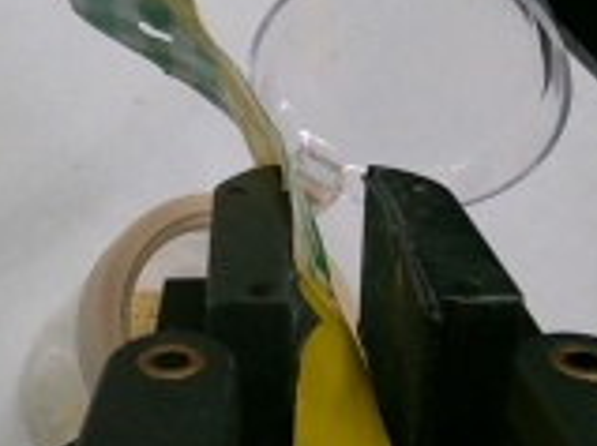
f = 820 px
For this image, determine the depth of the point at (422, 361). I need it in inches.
3 inches
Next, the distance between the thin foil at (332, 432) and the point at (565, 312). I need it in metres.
0.35 metres
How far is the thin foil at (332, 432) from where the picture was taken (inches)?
3 inches
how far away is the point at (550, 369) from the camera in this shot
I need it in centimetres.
8 centimetres
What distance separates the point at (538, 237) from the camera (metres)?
0.42 metres
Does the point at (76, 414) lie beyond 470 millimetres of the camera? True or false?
false
